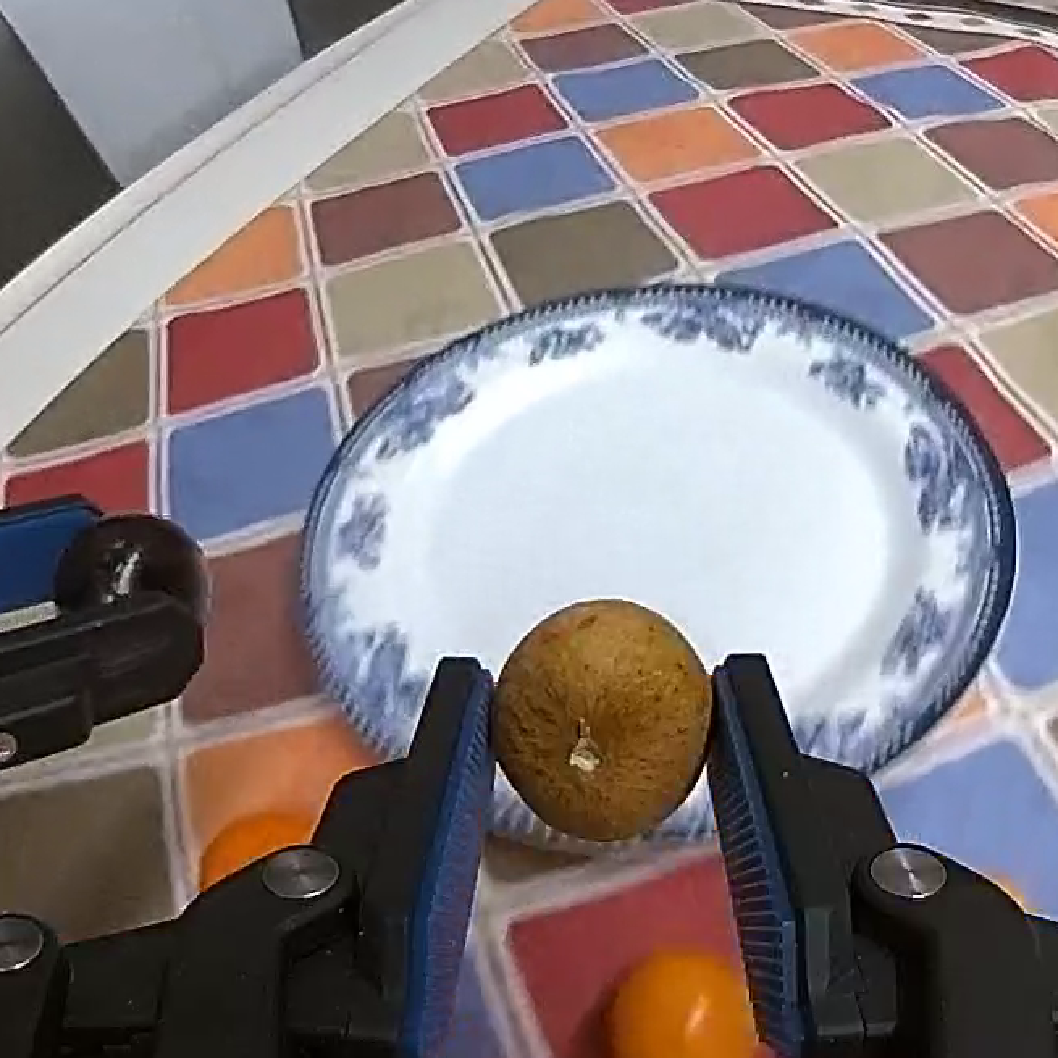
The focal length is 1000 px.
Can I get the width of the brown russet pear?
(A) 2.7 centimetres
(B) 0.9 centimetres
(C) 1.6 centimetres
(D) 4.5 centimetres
(A)
